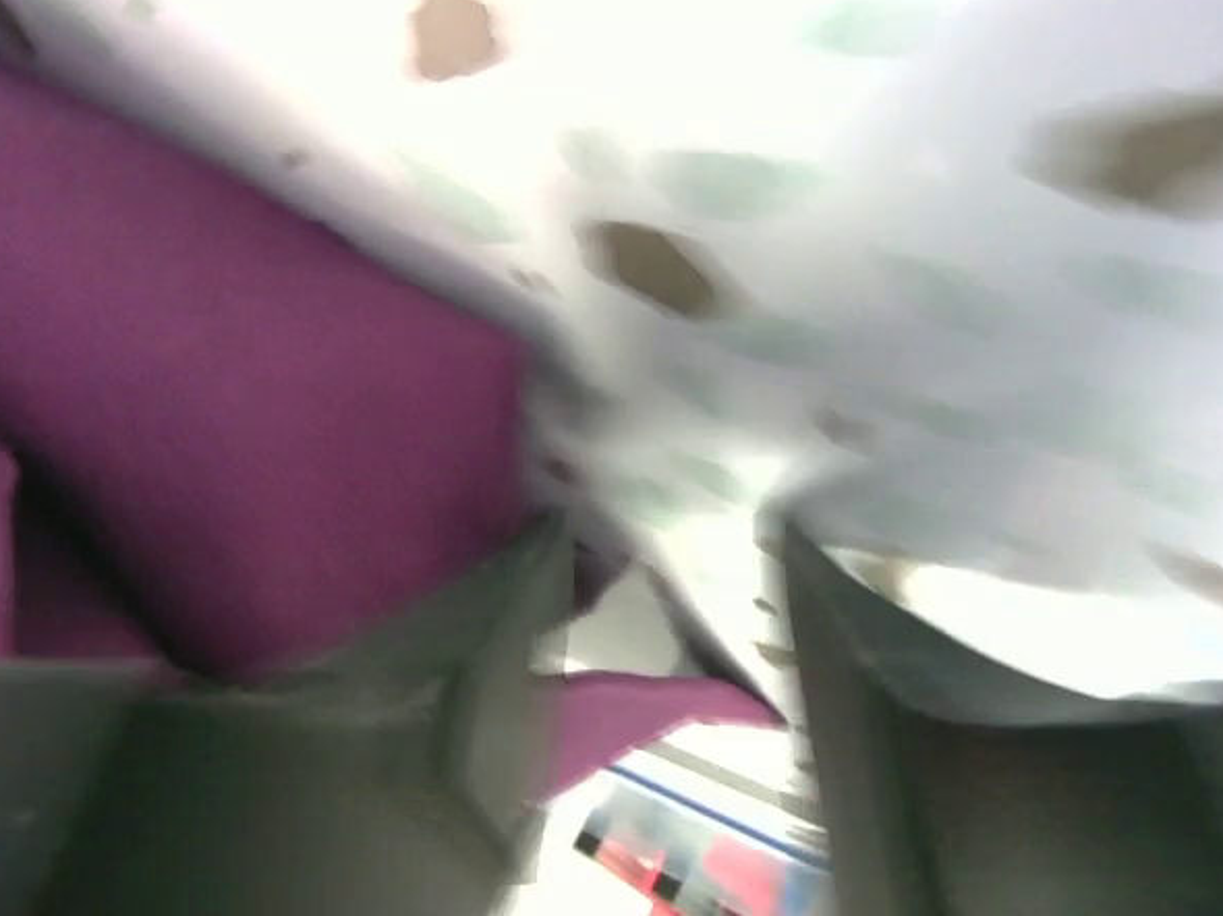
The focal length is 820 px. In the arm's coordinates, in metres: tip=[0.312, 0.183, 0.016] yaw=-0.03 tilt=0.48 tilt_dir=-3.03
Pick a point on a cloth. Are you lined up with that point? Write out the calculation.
Cloth: at (898, 233)
Going straight down, the gripper lands at: (687, 486)
Gap right in the picture ≈ 0.026 m
Gap up in the picture ≈ 0.074 m
Picture right, in the arm's axes = (cos(yaw), sin(yaw)) = (cos(-0.03), sin(-0.03)) = (1.000, -0.030)
Picture up, in the arm's axes = (-sin(yaw), cos(yaw)) = (0.030, 1.000)
Move = gap right × picture right + gap up × picture up = 0.026 × (1.000, -0.030) + 0.074 × (0.030, 1.000) = (0.028, 0.073) m
Target = tip + move = (0.312, 0.183) + (0.028, 0.073) = (0.340, 0.256) m
Distance to move = √(0.028² + 0.073²) = 0.078 m
Lined up (within 0.02 m)? 0.078 ≥ 0.02, so no
